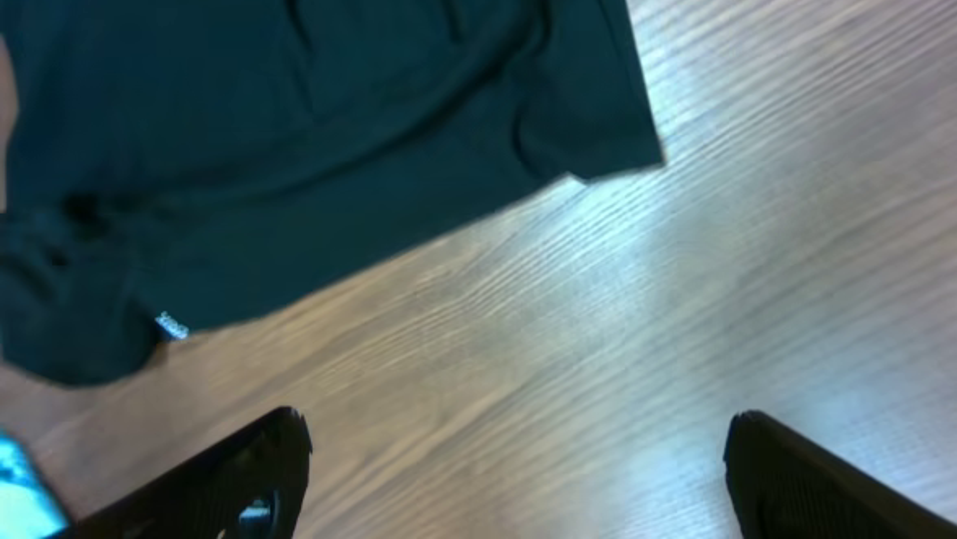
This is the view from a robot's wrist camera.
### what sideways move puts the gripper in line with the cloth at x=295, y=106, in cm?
16.7 centimeters left

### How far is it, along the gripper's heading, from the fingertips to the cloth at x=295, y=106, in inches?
12.8 inches

